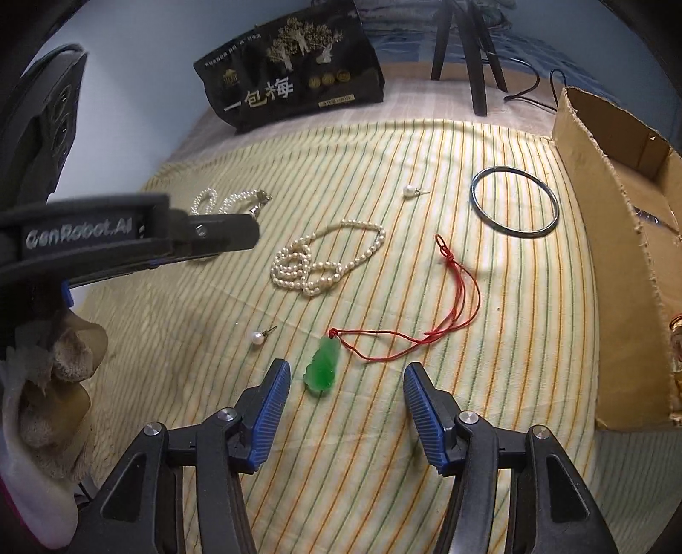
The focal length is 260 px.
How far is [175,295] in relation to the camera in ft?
0.649

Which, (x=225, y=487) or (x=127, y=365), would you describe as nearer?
(x=225, y=487)

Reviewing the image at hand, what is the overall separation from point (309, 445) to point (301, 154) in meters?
0.244

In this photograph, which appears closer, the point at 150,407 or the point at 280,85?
the point at 150,407

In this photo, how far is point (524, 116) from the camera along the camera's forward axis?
189 millimetres

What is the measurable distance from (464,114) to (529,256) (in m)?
0.188

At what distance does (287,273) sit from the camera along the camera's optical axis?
17.0 cm

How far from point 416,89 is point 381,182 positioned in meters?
0.210

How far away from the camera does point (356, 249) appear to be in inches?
6.46

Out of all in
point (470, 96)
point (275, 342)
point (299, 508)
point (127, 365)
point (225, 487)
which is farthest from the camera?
point (470, 96)

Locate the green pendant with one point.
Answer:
(323, 367)

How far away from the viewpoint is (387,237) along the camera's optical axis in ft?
0.531

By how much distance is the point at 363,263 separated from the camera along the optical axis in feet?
0.518

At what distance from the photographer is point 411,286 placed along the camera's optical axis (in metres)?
0.143

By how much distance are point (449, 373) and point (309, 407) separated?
0.074 m

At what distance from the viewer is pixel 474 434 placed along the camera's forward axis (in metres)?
0.065

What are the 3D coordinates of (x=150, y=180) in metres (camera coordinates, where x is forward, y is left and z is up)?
(0.346, 0.350, 0.211)

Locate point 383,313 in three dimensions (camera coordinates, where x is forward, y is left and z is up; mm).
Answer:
(141, -22, -9)
